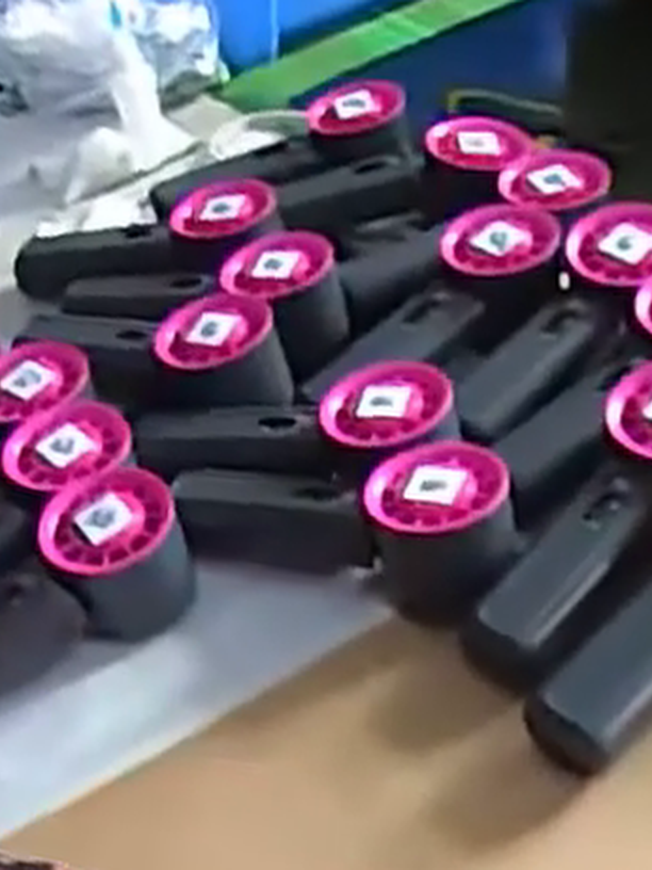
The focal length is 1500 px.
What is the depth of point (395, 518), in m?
0.616
